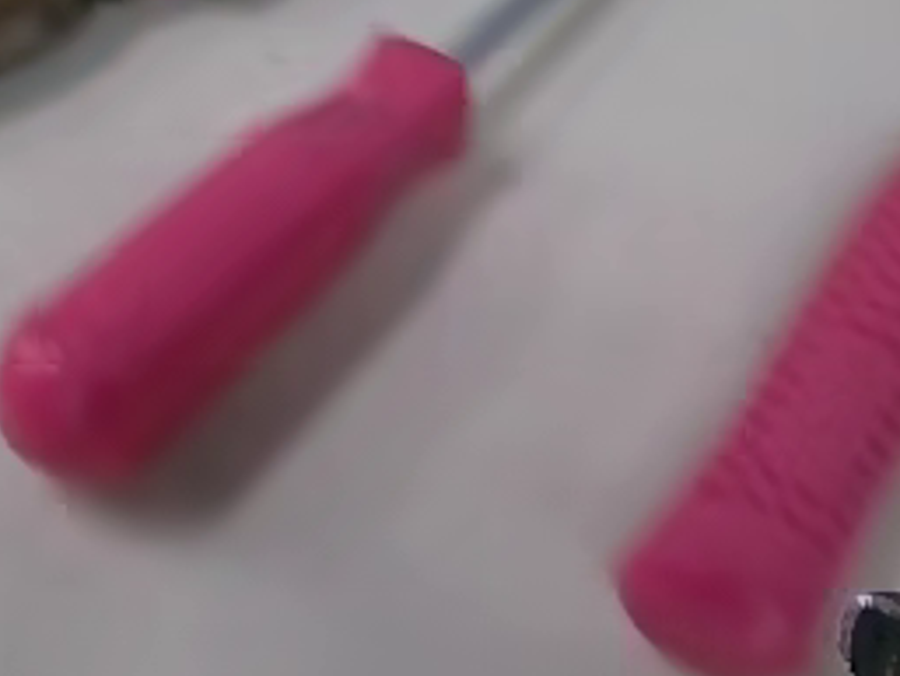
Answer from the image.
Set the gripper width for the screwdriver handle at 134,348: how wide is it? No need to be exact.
Best guess: 2 cm.

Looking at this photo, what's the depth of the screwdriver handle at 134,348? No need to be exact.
About 17 cm.

